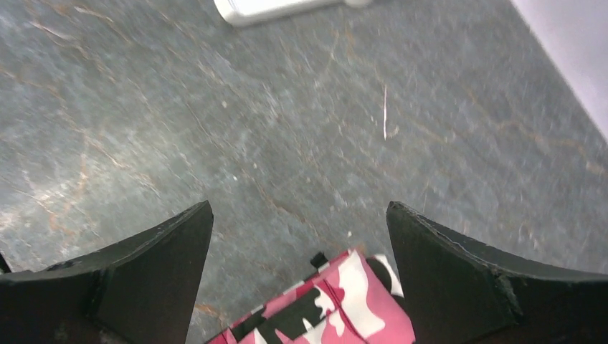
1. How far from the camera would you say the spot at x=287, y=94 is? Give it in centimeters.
34.7cm
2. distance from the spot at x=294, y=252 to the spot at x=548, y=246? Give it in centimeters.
34.0cm
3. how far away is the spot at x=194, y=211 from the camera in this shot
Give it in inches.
5.0in
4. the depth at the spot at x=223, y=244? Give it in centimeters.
29.7cm
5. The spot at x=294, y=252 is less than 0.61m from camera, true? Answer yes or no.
yes
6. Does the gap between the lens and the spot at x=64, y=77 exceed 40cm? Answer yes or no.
no
